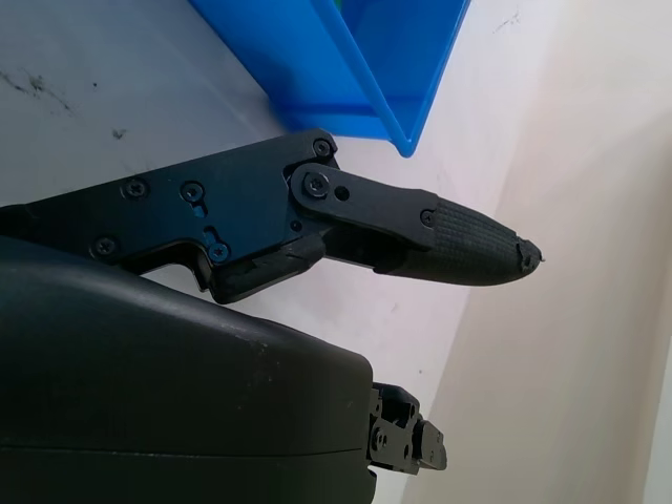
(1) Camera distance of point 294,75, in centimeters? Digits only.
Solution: 20.2
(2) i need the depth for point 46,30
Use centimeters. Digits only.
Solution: 14.0
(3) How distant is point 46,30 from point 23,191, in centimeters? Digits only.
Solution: 5.6
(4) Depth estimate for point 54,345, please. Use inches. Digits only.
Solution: 1.9
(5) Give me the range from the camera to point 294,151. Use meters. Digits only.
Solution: 0.087
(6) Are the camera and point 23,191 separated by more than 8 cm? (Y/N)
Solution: Y
